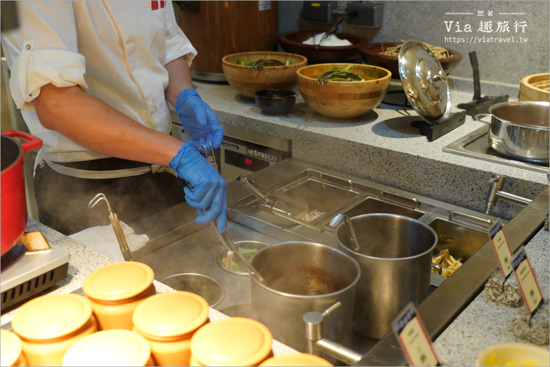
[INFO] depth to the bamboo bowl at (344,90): 1.895 metres
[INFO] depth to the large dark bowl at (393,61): 2.050 metres
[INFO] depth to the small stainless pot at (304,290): 1.307 metres
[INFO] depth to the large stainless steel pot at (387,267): 1.241 metres
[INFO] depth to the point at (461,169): 1.704 metres
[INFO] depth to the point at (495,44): 2.172 metres
